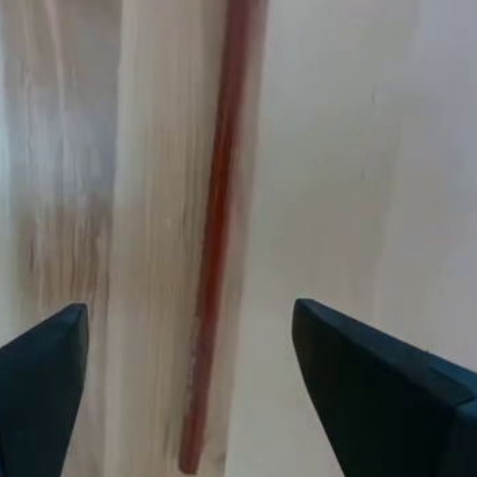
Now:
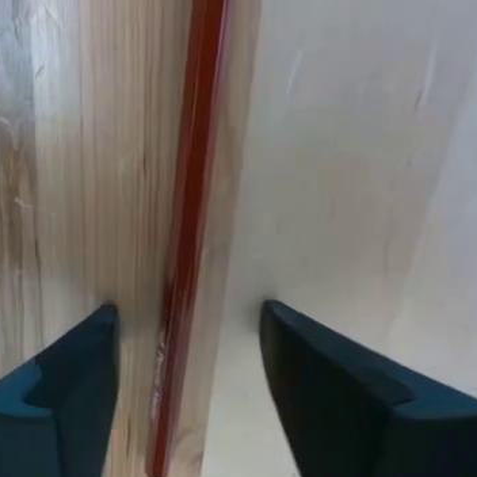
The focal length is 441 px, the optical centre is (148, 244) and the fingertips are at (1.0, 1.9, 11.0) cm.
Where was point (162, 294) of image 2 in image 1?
[194, 313]
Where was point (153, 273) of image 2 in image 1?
[190, 297]
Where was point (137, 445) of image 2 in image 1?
[173, 442]
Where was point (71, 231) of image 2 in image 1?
[131, 264]
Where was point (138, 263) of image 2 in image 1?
[177, 290]
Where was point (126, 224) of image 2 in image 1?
[169, 261]
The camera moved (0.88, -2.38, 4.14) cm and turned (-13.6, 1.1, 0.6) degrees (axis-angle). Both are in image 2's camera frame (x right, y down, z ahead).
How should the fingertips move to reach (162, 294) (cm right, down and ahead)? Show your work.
Match in image 1: (194, 313)
Lens distortion: small
With the camera's turn undone = (194, 313) rotated by (13.6, -1.1, -0.6) degrees = (185, 207)
Disparity in y = 207 - 294 = -87 px
Pixels from centre = 207 - 244 = -37 px
Depth = (focal length * move down - pixels from centre * move ahead) / disparity = (441 * (-2.38) - (-37) * 4.14) / (-87) = (-1049.58 - (-153.18)) / (-87) = -896.4 / (-87) = 10.3 cm
Right of the camera = (x - centre x) * depth / focal length = (162 - 148) * 10.3 / 441 = 0.3 cm
Down from the camera = (y - centre y) * depth / focal length = (294 - 244) * 10.3 / 441 = 1.2 cm
From the fingertips = (right, down, depth) - fingertips = (0.3, 1.2, 10.3) - (1.0, 1.9, 11.0) = (-0.7, -0.7, -0.7) cm
Between the fingers? yes
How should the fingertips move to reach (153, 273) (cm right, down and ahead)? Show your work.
Match in image 1: (190, 297)
Lens distortion: small
With the camera's turn undone = (190, 297) rotated by (13.6, -1.1, -0.6) degrees = (181, 191)
Disparity in y = 191 - 273 = -82 px
Pixels from centre = 191 - 244 = -53 px
Depth = (focal length * move down - pixels from centre * move ahead) / disparity = (441 * (-2.38) - (-53) * 4.14) / (-82) = (-1049.58 - (-219.42)) / (-82) = -830.16 / (-82) = 10.1 cm
Right of the camera = (x - centre x) * depth / focal length = (153 - 148) * 10.1 / 441 = 0.1 cm
Down from the camera = (y - centre y) * depth / focal length = (273 - 244) * 10.1 / 441 = 0.7 cm
From the fingertips = (right, down, depth) - fingertips = (0.1, 0.7, 10.1) - (1.0, 1.9, 11.0) = (-0.9, -1.2, -0.9) cm
Between the fingers? maybe
